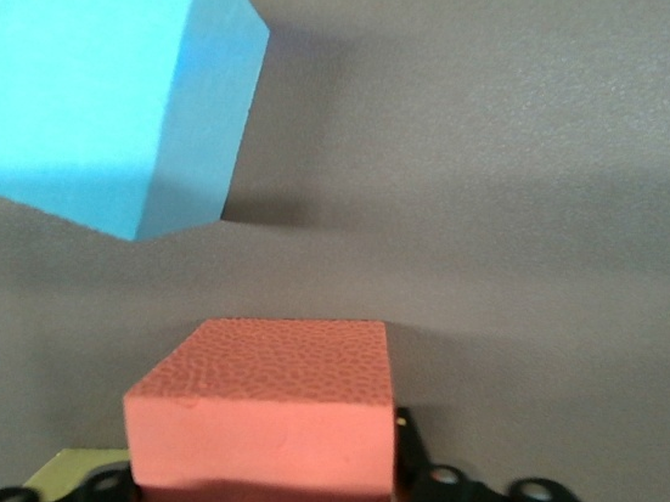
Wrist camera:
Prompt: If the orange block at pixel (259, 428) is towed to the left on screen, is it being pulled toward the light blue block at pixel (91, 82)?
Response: yes

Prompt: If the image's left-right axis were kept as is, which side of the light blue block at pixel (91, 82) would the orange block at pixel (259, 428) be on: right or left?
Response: right

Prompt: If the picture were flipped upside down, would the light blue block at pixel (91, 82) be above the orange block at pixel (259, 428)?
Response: no

